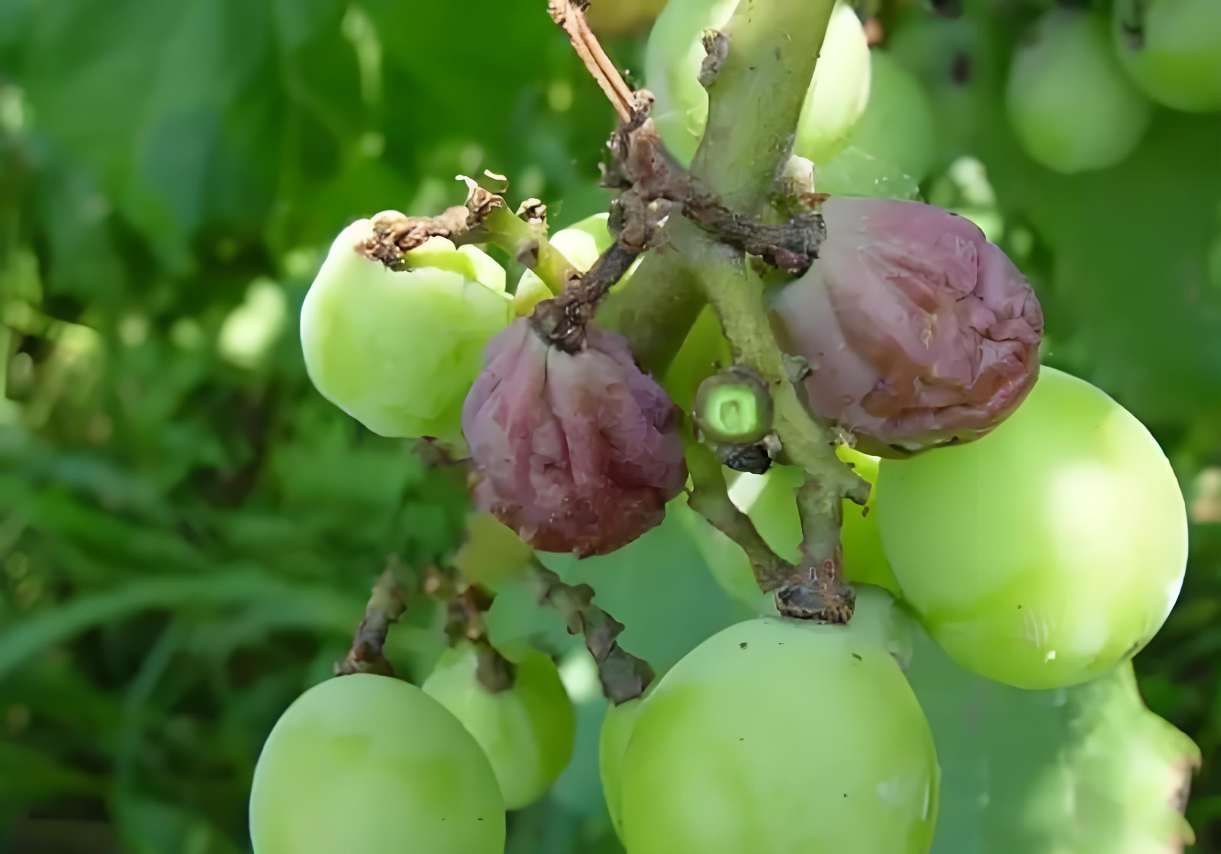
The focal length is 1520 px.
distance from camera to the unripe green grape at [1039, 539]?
Around 8.8 centimeters

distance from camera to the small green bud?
Around 8.4 centimeters

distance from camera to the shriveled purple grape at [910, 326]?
Around 8.3 centimeters

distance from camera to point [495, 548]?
Around 10.9 centimeters

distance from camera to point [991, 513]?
Around 8.8 centimeters

